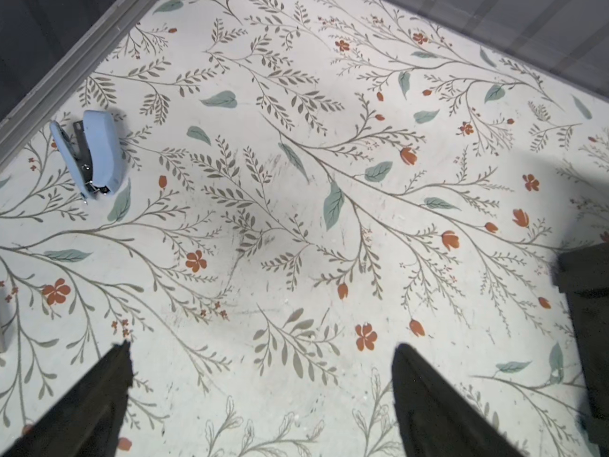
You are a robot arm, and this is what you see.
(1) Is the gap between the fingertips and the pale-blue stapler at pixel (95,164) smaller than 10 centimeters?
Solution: no
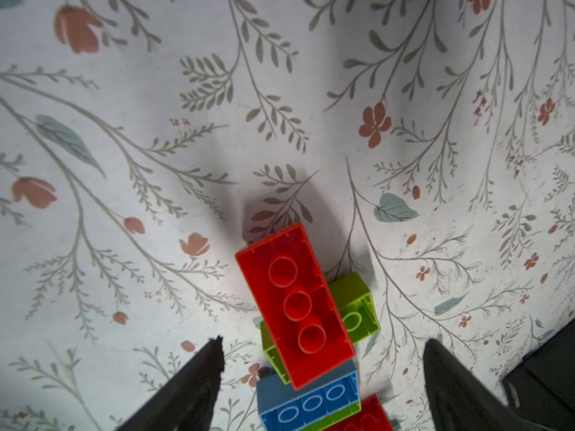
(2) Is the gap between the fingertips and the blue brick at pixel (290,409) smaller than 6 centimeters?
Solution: no
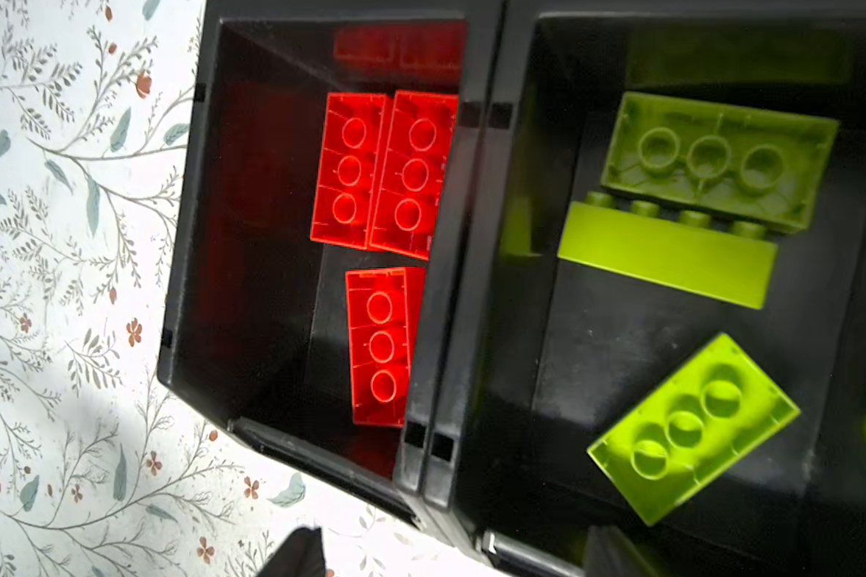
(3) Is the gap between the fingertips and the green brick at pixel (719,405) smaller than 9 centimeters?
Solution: no
